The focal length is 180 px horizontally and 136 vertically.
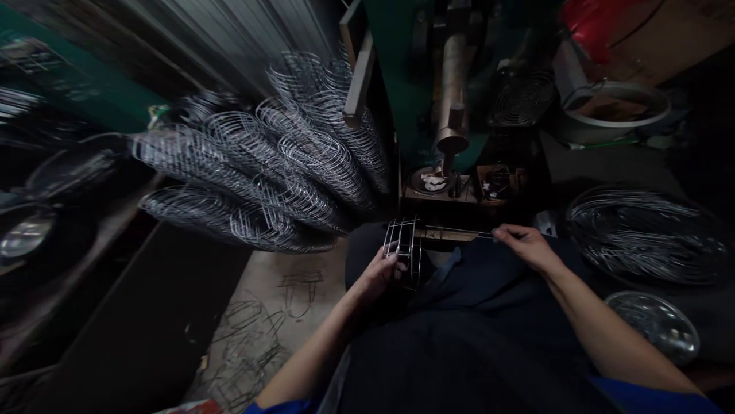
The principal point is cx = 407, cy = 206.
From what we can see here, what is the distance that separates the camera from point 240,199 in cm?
71.5

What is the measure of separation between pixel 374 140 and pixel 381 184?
34.7 cm

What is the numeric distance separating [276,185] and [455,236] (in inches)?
30.43

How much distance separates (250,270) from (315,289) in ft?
1.50

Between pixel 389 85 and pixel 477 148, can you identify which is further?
pixel 477 148

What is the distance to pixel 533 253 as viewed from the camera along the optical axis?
29.9cm

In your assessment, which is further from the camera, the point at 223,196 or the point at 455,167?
the point at 455,167

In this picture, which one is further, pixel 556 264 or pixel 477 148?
pixel 477 148

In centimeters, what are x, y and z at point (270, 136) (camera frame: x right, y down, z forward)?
(-43.2, -29.2, 56.6)

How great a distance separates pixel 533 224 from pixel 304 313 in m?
1.22

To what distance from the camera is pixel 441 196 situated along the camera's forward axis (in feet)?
2.89

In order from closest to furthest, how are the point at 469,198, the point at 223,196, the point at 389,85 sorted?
the point at 389,85 → the point at 223,196 → the point at 469,198

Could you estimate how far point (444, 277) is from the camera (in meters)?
0.52

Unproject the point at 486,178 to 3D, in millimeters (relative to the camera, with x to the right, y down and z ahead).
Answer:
(383, -183, 873)

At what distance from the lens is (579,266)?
53.1 cm

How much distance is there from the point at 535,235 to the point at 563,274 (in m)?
0.09

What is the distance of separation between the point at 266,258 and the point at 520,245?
4.299ft

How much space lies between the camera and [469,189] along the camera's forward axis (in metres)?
0.87

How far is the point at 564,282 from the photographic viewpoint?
0.934 feet

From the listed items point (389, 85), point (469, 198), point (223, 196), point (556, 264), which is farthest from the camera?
point (469, 198)

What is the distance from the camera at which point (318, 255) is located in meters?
1.01

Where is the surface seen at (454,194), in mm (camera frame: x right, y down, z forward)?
(224, -76, 864)

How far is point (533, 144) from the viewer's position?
0.77m
